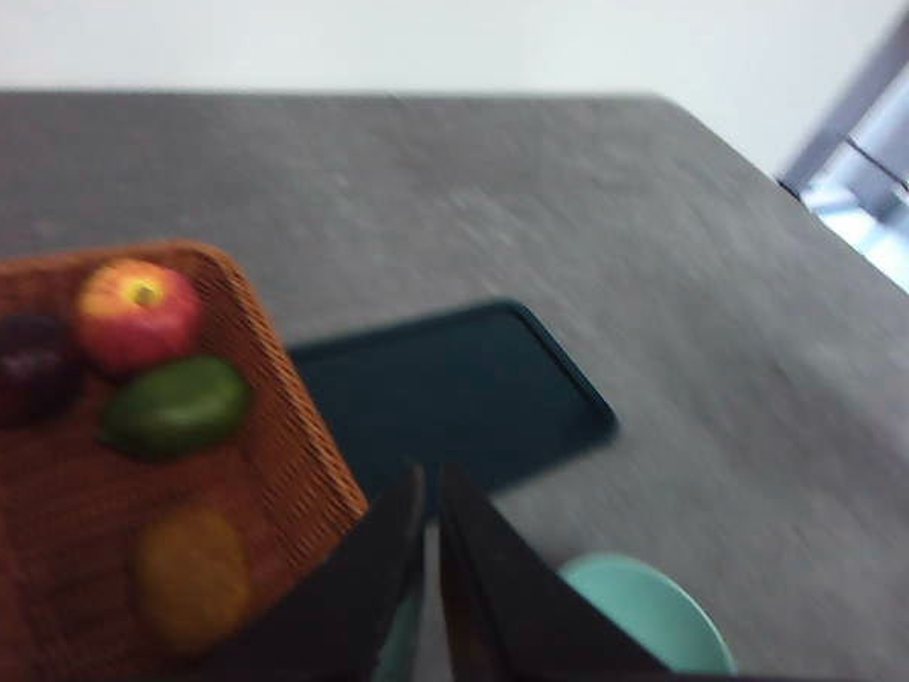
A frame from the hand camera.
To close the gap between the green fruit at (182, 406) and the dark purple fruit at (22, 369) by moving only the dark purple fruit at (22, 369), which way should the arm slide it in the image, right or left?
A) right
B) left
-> A)
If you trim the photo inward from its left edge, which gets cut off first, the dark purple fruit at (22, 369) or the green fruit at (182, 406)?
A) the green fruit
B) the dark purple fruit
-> B)
